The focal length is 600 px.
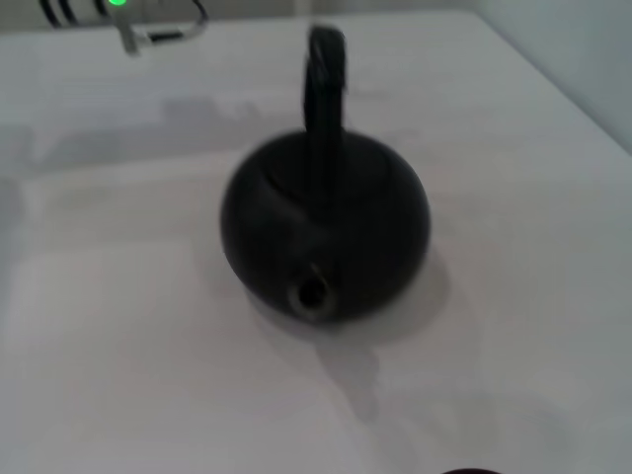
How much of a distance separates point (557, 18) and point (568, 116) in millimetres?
101

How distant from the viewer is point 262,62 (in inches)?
25.27

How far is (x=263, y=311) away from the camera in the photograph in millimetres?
384

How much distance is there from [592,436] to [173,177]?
349mm

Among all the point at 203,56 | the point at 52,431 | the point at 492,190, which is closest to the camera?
the point at 52,431

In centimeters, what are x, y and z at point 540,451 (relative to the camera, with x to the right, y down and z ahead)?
(11.5, 11.3, 31.9)

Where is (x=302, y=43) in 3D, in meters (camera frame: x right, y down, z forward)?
(-0.023, -0.221, 0.682)

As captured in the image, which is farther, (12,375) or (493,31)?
(493,31)

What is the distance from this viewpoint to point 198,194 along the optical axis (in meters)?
0.472

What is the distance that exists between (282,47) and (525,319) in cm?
42.7

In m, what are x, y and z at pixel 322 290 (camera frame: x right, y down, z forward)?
(0.000, 0.025, 0.280)

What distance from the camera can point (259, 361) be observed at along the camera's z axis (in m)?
0.356

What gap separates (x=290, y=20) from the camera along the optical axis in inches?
28.70

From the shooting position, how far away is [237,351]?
0.362 m

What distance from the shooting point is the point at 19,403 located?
33.2 cm

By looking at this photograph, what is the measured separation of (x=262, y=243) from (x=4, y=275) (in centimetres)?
19.1

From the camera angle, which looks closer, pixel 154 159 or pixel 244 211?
pixel 244 211

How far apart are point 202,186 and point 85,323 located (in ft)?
0.493

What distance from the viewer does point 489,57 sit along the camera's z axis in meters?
0.663

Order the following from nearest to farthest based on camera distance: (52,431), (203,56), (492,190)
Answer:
(52,431), (492,190), (203,56)

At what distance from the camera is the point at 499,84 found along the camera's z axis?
61.6 centimetres

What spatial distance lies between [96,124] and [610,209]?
44.1 cm
